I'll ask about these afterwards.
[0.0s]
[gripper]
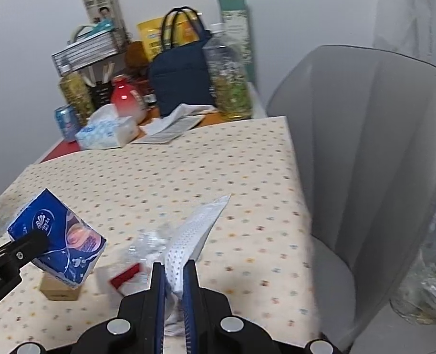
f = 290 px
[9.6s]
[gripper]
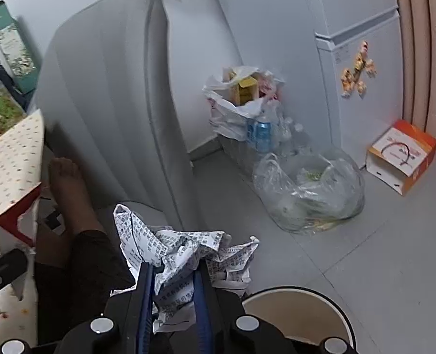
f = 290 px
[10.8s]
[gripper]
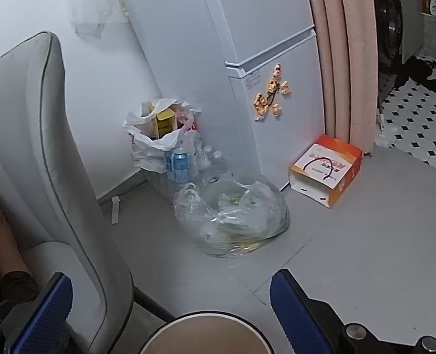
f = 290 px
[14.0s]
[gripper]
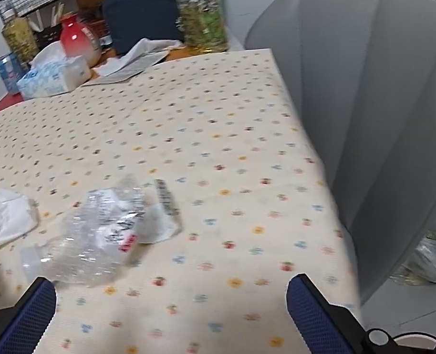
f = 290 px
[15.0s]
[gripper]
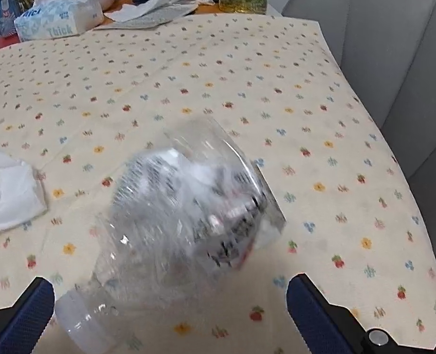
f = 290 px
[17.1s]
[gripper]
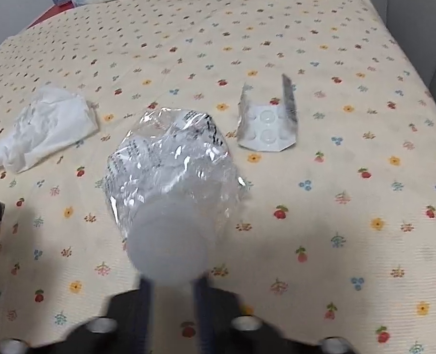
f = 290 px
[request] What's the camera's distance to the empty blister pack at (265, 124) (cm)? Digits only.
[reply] 18.7
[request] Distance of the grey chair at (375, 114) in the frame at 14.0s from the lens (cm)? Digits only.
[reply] 44.6
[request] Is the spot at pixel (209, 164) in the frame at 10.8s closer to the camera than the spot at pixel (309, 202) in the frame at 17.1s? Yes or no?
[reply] no
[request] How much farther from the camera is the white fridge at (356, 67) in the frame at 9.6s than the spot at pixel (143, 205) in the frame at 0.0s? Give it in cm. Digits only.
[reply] 33.6
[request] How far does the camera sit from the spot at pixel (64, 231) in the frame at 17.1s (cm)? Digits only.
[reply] 15.7
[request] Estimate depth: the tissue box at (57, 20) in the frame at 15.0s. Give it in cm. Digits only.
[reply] 36.7
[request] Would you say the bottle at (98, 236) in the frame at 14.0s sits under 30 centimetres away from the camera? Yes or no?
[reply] yes
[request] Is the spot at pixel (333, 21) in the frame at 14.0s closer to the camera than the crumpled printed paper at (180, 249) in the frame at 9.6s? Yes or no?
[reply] no
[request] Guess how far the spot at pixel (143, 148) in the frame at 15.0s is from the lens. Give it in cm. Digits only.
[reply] 21.3
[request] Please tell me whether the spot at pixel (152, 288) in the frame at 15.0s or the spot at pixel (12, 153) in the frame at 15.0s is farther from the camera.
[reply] spot at pixel (12, 153) in the frame at 15.0s
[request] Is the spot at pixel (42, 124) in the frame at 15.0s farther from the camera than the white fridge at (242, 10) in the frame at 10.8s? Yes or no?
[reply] no
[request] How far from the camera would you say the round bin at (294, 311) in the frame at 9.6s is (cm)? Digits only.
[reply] 49.6
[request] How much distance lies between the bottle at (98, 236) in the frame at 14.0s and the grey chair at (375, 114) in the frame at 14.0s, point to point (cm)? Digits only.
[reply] 46.5
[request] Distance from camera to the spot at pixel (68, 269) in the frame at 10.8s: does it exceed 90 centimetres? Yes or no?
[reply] no
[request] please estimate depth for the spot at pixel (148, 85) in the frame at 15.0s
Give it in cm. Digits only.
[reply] 27.2
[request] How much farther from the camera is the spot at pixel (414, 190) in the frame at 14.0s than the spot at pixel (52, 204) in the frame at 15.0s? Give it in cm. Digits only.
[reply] 18.2
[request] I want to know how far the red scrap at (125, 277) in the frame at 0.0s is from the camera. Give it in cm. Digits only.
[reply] 27.6
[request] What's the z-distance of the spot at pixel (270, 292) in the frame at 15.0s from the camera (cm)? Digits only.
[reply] 14.3
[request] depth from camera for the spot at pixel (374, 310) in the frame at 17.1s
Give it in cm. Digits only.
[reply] 11.1
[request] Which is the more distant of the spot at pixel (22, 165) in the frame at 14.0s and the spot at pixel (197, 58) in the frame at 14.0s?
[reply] spot at pixel (197, 58) in the frame at 14.0s
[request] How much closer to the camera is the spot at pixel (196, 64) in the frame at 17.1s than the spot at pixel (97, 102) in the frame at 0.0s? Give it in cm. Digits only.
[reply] 69.4
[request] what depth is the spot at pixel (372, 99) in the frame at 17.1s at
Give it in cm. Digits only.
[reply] 19.2
